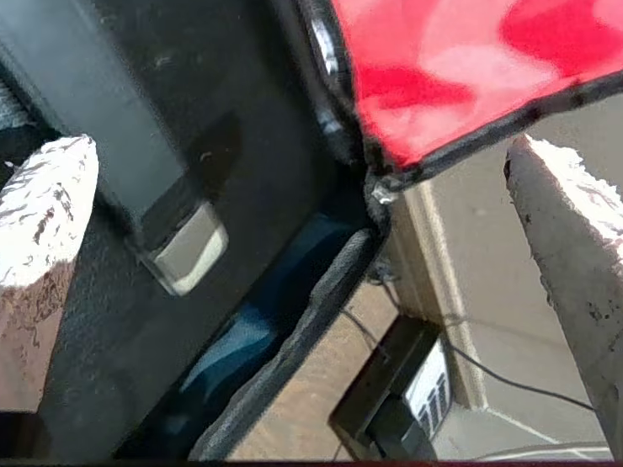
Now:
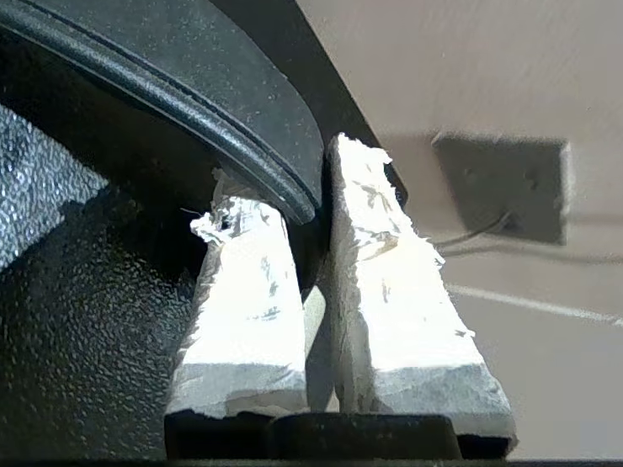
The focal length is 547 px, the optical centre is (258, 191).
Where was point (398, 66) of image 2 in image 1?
out of view
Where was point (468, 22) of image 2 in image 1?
out of view
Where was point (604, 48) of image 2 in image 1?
out of view
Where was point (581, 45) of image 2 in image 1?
out of view
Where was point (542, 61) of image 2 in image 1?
out of view
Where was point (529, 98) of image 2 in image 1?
out of view
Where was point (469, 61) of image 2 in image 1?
out of view
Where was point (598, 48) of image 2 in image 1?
out of view
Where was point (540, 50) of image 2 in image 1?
out of view
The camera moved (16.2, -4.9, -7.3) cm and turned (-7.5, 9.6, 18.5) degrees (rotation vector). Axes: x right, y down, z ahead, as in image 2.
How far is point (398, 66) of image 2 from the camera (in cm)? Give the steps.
Match in image 1: out of view, so can't triangulate
Estimated depth ≈ 36.3 cm
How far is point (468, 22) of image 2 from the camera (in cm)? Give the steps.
Match in image 1: out of view, so can't triangulate
Estimated depth ≈ 31.3 cm
